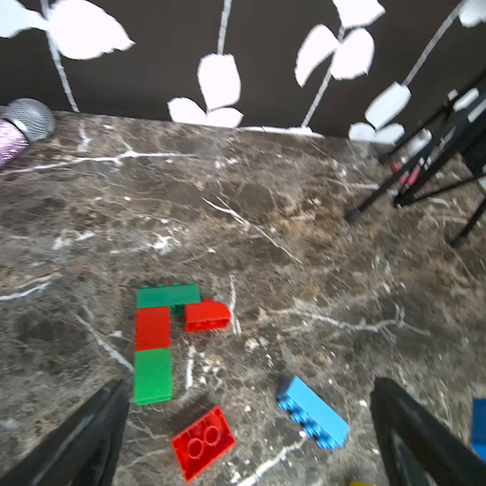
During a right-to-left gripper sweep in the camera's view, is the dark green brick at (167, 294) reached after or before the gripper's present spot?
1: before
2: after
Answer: 2
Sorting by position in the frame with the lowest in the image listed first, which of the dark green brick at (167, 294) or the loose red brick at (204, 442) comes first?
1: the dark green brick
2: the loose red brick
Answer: 2
